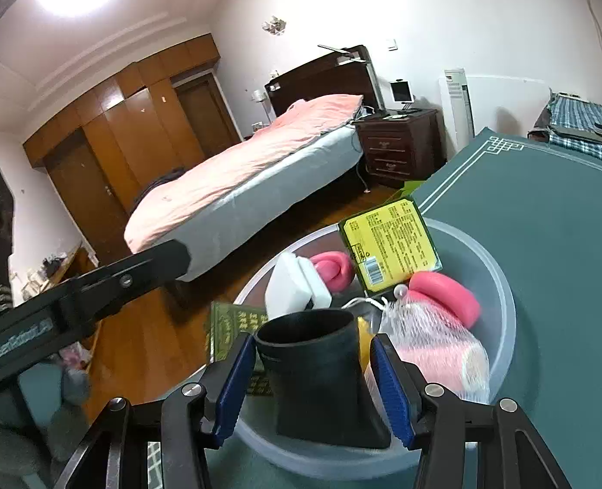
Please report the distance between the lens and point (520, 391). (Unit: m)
About 0.101 metres
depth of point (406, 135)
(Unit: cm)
About 148.5 centimetres
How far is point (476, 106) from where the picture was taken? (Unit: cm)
About 123.1 centimetres
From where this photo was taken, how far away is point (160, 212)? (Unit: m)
About 1.444 metres
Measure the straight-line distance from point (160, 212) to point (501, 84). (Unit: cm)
About 217.8 centimetres
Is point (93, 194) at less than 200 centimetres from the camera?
No
